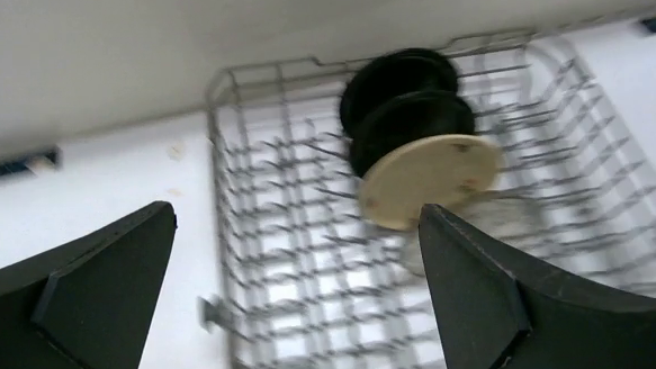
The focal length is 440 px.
In the left-right direction, the dish rack located at (330, 324) is displaced from the claw by 2.6 cm right.
Along the camera's viewing axis, the dish rack located at (330, 324) is 47.1 cm out.
